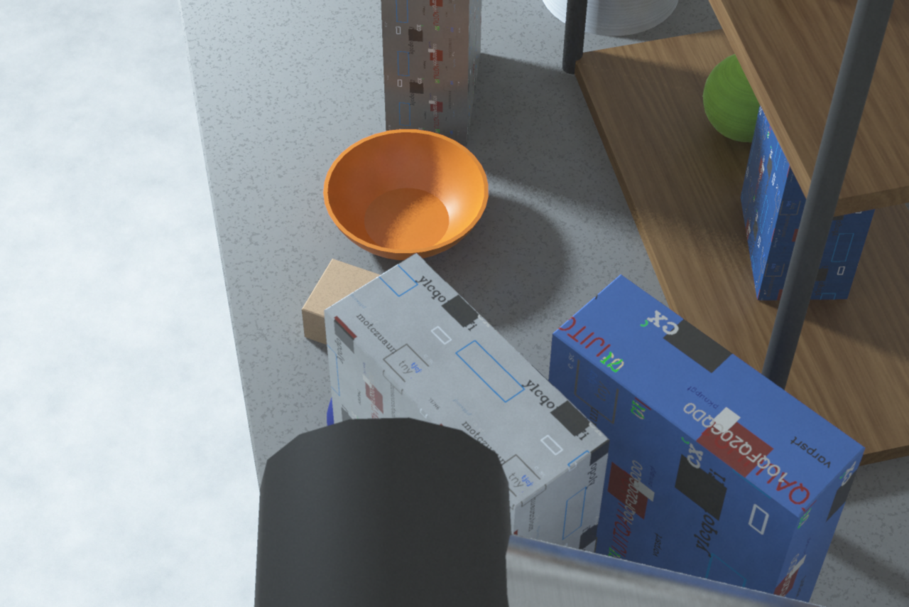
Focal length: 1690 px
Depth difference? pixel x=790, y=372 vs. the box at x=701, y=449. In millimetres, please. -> 266 millimetres
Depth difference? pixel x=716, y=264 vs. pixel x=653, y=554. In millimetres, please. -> 215 millimetres
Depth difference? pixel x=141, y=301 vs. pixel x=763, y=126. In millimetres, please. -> 901 millimetres
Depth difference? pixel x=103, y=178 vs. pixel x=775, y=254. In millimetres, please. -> 1034 millimetres
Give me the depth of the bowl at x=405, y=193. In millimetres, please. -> 1231 millimetres
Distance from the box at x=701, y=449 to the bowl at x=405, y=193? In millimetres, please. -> 435 millimetres
